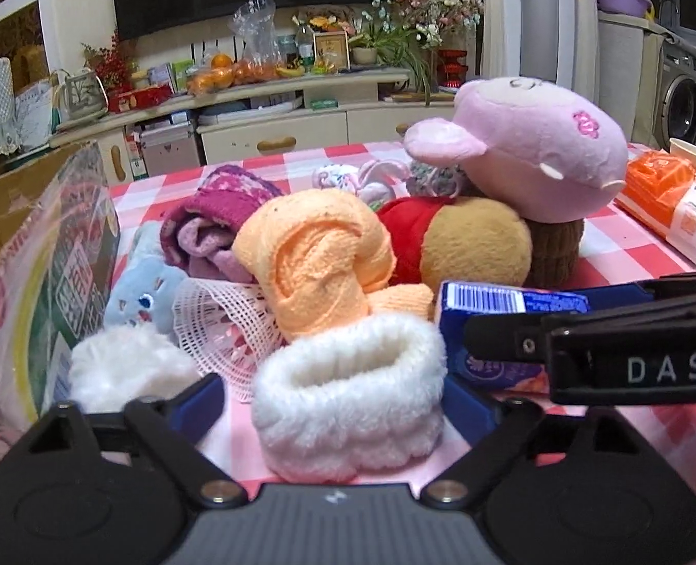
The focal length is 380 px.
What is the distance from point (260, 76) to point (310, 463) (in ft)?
3.95

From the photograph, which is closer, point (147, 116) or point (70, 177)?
point (70, 177)

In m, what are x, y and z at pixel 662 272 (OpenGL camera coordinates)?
(0.246, 0.009, -0.226)

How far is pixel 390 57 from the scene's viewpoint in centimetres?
122.9

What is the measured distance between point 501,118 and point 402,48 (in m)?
1.28

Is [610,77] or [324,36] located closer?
[324,36]

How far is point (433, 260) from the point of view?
0.17 metres

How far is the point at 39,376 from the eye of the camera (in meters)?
0.10

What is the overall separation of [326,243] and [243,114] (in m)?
1.16

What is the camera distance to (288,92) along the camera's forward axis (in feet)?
3.76

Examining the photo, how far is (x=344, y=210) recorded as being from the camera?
144 millimetres

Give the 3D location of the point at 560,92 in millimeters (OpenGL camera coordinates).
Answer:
(108, 96, -156)

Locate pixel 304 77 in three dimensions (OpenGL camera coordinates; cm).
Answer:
(-13.3, 66.0, -110.6)

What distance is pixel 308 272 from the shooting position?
137 millimetres

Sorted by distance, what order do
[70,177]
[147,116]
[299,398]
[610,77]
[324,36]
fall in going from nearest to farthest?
[299,398] < [70,177] < [147,116] < [324,36] < [610,77]

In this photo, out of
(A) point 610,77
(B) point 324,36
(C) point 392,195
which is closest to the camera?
(C) point 392,195

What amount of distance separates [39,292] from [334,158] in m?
0.33

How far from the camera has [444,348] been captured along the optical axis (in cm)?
13.4

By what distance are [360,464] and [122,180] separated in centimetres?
132.6

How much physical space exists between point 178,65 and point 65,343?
1.34 m

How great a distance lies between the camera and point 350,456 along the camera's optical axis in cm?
12.4

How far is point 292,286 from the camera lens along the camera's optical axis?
13.8 cm

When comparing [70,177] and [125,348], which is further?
[70,177]
